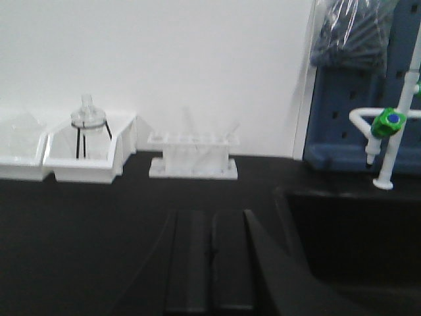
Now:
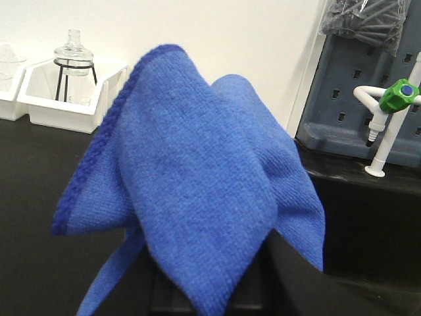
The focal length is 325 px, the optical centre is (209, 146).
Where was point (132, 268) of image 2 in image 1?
on the gripper
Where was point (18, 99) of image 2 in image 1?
[44, 163]
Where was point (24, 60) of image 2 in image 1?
[44, 124]
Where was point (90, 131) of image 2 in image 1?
[110, 182]
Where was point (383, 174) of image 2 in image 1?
[391, 186]
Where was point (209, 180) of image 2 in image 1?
out of view
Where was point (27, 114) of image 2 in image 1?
[53, 173]
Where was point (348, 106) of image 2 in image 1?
[349, 126]
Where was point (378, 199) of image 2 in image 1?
[389, 214]
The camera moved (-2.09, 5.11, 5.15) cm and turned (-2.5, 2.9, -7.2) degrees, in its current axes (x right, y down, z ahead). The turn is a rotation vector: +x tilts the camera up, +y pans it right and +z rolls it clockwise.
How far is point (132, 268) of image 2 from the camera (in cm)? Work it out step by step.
Same point in image 1: it moves with the camera, so can't triangulate
Estimated depth ≈ 8.1 cm
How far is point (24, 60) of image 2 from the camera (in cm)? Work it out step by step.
Same point in image 1: (44, 124)
Lens distortion: small
Without the rotation = (44, 124) rotated by (2.5, -2.9, 7.2) degrees = (27, 87)
Shift in y = 87 - 60 = 27 px
Pixels from centre = 87 - 146 = -59 px
Depth = (focal length · move down - pixels from centre · move ahead) / shift = (325 · 5.11 - (-59) · 5.15) / 27 = (1660.75 - (-303.85)) / 27 = 1964.6 / 27 = 72.8 cm
